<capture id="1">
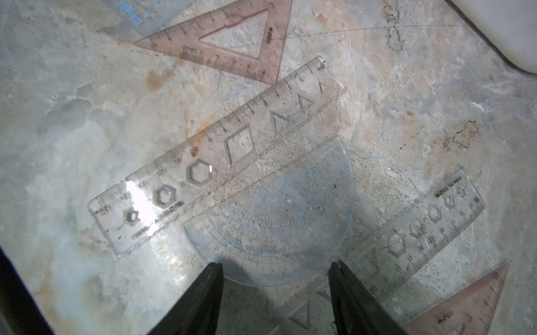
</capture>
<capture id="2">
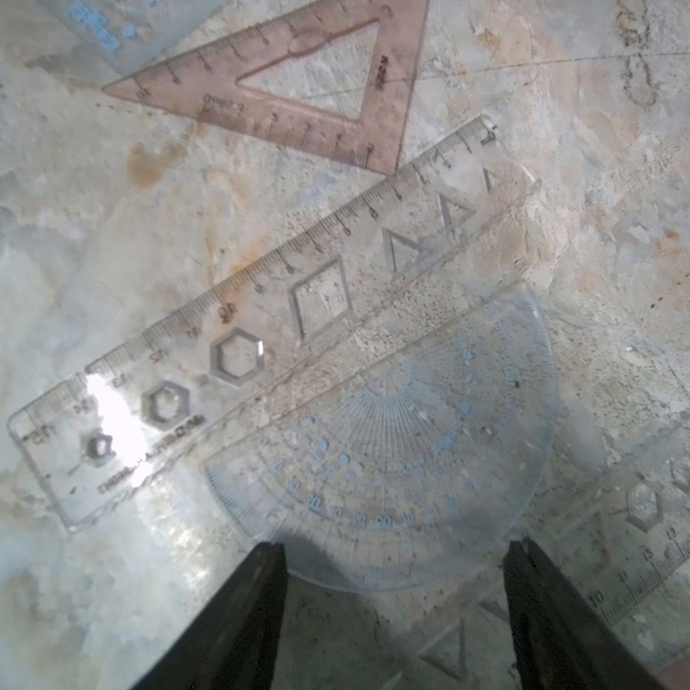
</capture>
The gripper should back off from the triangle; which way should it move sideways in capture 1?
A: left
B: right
B

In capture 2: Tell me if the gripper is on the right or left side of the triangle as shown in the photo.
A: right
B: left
A

